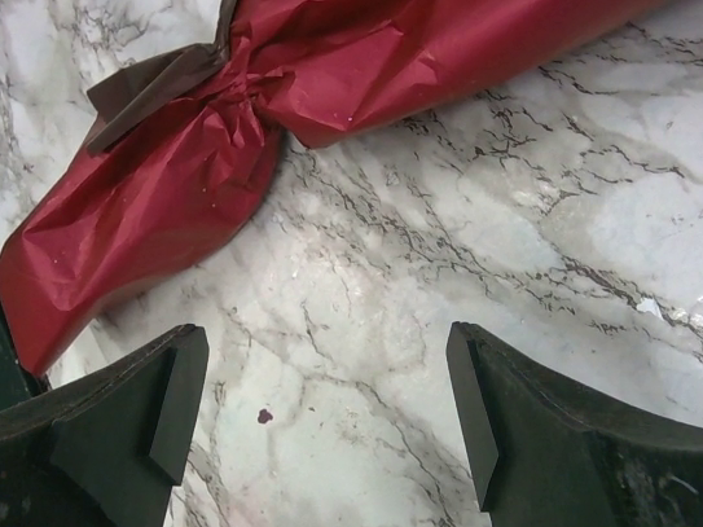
Relative to the camera, the spot at (321,345) sits at a depth of ten inches.
The segment joining the spot at (394,391) and the spot at (699,232) has a length of five inches.
In this photo, of the spot at (699,232) and the spot at (543,165), the more distant one is the spot at (543,165).
From the lens, the spot at (548,162) is about eight inches away.
The offset in depth of the spot at (209,184) relative to the spot at (654,320) is two inches.
The distance from the camera to the spot at (394,391) is nine inches.
The vector from the spot at (209,184) to the spot at (543,165) has a length of six inches.
